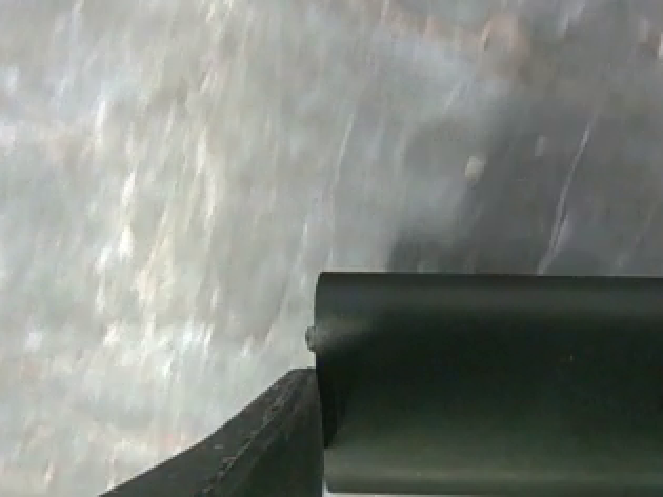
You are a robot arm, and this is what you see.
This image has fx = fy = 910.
Prompt: By how much does the camera's distance to the surface at [144, 319] exceed its distance to the surface at [643, 314], in inches?
Response: 1.8 inches.

Prompt: Estimate how far from the lens the surface at [501, 422] is. I need it in inches.
Response: 5.5 inches.

Prompt: Depth of the surface at [352, 22] from the viewer, in inches?
Response: 6.2 inches.

Prompt: How far away from the viewer does the surface at [634, 458] sit, in inches?
Response: 5.4 inches.

Prompt: Tell me the distance from the viewpoint to the surface at [70, 401]. I need it in inches.
Response: 7.4 inches.

Prompt: Estimate the camera's range to the surface at [32, 224]. I need it in inches.
Response: 7.1 inches.

Prompt: Give me the direct distance from the surface at [144, 319] to the surface at [70, 401]. I need it in inches.
Response: 0.9 inches.

Prompt: How long would a straight line from the surface at [32, 224] to the surface at [352, 22] be, in inches?
Response: 2.7 inches.

